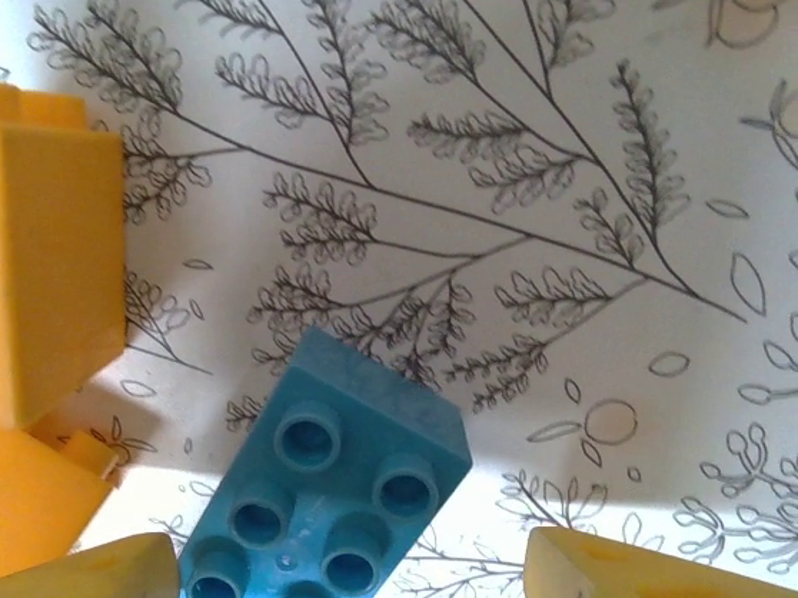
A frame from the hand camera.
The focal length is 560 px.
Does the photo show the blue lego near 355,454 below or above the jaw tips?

above

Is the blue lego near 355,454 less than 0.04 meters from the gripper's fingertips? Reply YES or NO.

YES

